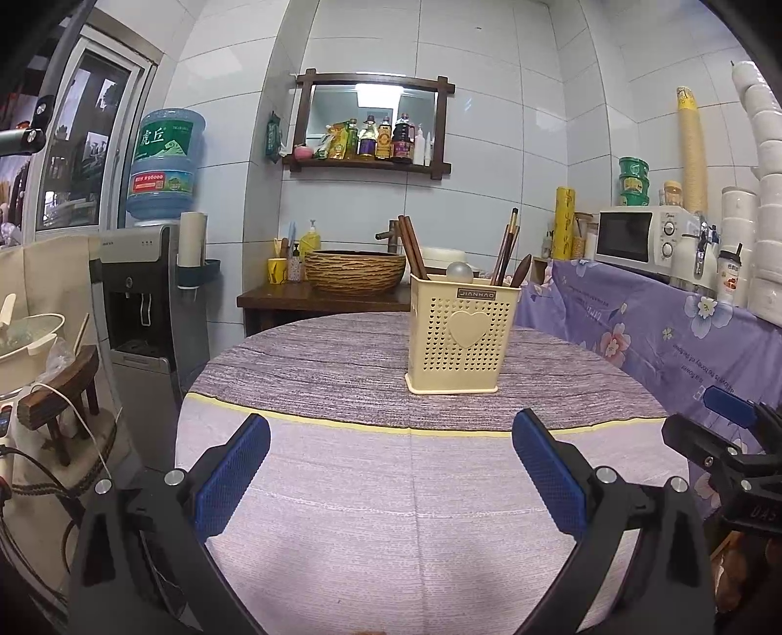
Input: How long is the woven basin near 340,272 from one end to the other?
a) 68.1 cm
b) 34.5 cm
c) 134.3 cm
d) 264.9 cm
Output: b
Input: Not the length, the width: how wide is the woven basin near 340,272?
a) 4.4 cm
b) 8.1 cm
c) 14.7 cm
Output: c
Input: Which one is closer to the lens, the cream utensil holder near 460,325 or the woven basin near 340,272, in this image?
a) the woven basin
b) the cream utensil holder
Output: b
